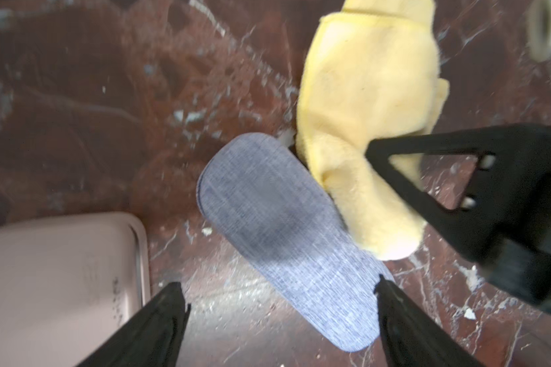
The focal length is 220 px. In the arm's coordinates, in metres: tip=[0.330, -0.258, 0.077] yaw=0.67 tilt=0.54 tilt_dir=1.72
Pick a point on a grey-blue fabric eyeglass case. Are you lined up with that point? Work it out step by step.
Grey-blue fabric eyeglass case: at (279, 227)
Going straight down, the gripper lands at: (260, 256)
Error right in the picture ≈ 0.011 m
Error up in the picture ≈ 0.017 m
Picture right, in the arm's axes = (cos(yaw), sin(yaw)) = (cos(0.67), sin(0.67)) = (0.784, 0.621)
Picture up, in the arm's axes = (-sin(yaw), cos(yaw)) = (-0.621, 0.784)
Move = error right × picture right + error up × picture up = 0.011 × (0.784, 0.621) + 0.017 × (-0.621, 0.784) = (-0.002, 0.020) m
Goal = tip + move = (0.330, -0.258) + (-0.002, 0.020) = (0.328, -0.238) m
Distance to move = √((-0.002)² + 0.020²) = 0.02010 m
Lined up (within 0.02 m)? 0.02010 ≥ 0.02, so no
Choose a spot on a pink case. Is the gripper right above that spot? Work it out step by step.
Pink case: at (48, 279)
Going straight down, the gripper lands at: (260, 256)
Error right in the picture ≈ -0.101 m
Error up in the picture ≈ 0.001 m
Picture right, in the arm's axes = (cos(yaw), sin(yaw)) = (cos(0.67), sin(0.67)) = (0.784, 0.621)
Picture up, in the arm's axes = (-sin(yaw), cos(yaw)) = (-0.621, 0.784)
Move = error right × picture right + error up × picture up = -0.101 × (0.784, 0.621) + 0.001 × (-0.621, 0.784) = (-0.080, -0.062) m
Goal = tip + move = (0.330, -0.258) + (-0.080, -0.062) = (0.250, -0.320) m
Distance to move = √((-0.080)² + (-0.062)²) = 0.101 m
Lined up (within 0.02 m)? 0.101 ≥ 0.02, so no
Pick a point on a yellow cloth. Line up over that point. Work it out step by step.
Yellow cloth: at (369, 89)
Going straight down, the gripper lands at: (260, 256)
Error right in the picture ≈ 0.071 m
Error up in the picture ≈ 0.098 m
Picture right, in the arm's axes = (cos(yaw), sin(yaw)) = (cos(0.67), sin(0.67)) = (0.784, 0.621)
Picture up, in the arm's axes = (-sin(yaw), cos(yaw)) = (-0.621, 0.784)
Move = error right × picture right + error up × picture up = 0.071 × (0.784, 0.621) + 0.098 × (-0.621, 0.784) = (-0.005, 0.121) m
Goal = tip + move = (0.330, -0.258) + (-0.005, 0.121) = (0.325, -0.137) m
Distance to move = √((-0.005)² + 0.121²) = 0.121 m
Lined up before moving (within 0.02 m)? 0.121 ≥ 0.02, so no
